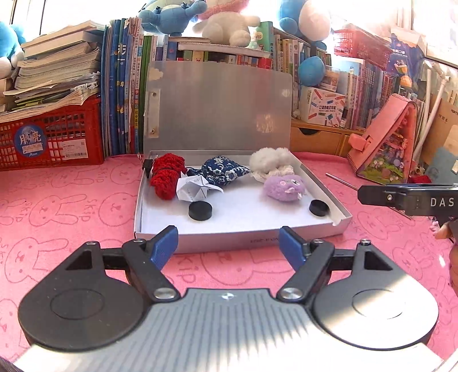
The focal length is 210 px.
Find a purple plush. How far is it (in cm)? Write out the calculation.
Location: (283, 186)
Endpoints: (263, 190), (305, 186)
Size in pixels = √((305 − 263)² + (190 − 186)²) = 42 px
Real size ≈ 7.0 cm
Distance = focal length × real size ÷ size in pixels = 210 × 7.0 ÷ 42 = 35.0 cm
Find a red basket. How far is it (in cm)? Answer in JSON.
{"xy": [49, 134], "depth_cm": 32.2}
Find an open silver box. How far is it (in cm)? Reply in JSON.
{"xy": [251, 213], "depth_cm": 31.3}
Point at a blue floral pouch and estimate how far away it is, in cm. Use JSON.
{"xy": [221, 170], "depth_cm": 35.6}
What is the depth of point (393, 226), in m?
0.320
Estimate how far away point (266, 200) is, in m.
0.345
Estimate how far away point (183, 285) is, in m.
0.197
